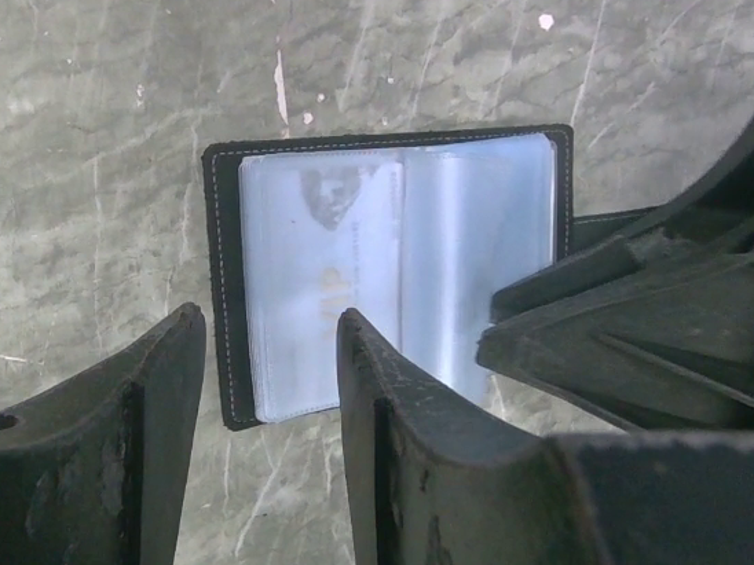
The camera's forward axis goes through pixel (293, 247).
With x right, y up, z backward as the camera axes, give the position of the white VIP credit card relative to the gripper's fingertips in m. (0.016, 0.034, -0.060)
